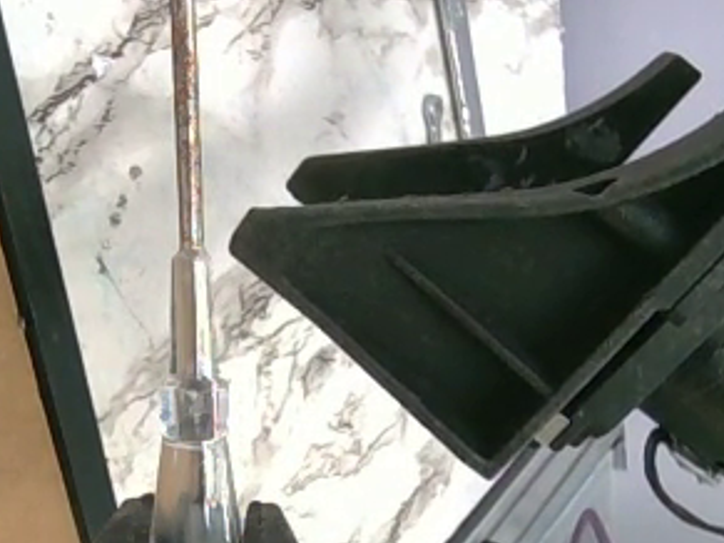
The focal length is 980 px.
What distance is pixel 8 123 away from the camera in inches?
11.02

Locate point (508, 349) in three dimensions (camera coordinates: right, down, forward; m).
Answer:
(0.032, 0.018, 0.223)

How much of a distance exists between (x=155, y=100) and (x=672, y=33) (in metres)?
0.393

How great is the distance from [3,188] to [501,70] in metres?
0.352

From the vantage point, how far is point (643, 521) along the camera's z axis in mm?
791

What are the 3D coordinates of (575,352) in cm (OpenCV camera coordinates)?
(4.6, 1.8, 22.0)

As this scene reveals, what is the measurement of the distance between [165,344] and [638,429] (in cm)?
50.8

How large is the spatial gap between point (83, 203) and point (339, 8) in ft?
0.552

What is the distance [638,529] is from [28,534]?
2.014ft

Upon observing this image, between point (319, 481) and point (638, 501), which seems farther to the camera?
point (638, 501)

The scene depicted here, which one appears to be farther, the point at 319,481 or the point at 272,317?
the point at 319,481

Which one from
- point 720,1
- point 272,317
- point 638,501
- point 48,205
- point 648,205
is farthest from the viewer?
point 638,501

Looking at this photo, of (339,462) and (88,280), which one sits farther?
(339,462)

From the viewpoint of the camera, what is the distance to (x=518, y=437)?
22.0 centimetres

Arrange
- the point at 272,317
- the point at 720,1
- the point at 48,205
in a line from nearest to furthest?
the point at 48,205, the point at 272,317, the point at 720,1

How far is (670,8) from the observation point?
2.060 ft

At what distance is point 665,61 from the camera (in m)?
0.303

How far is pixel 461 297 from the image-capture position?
224 millimetres

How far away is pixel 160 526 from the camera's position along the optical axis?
0.117 meters

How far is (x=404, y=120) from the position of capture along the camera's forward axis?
48.9 centimetres

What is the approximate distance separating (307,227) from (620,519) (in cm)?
64.9

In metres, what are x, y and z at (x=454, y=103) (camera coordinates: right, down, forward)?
(0.046, -0.085, 0.527)

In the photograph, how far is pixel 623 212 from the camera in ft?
0.687
